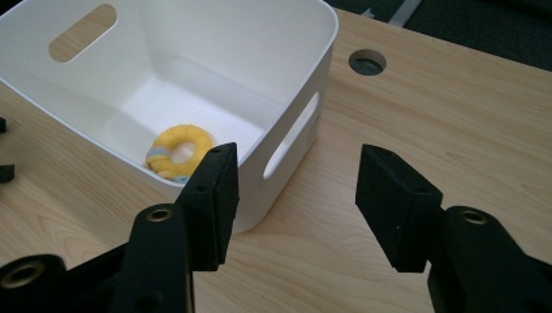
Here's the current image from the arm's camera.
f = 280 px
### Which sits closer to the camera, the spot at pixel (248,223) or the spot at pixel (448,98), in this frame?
the spot at pixel (248,223)

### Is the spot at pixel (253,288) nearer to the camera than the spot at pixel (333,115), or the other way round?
the spot at pixel (253,288)

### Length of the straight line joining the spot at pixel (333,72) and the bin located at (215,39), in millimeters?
about 157 mm

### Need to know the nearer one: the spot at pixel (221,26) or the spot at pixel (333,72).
the spot at pixel (221,26)

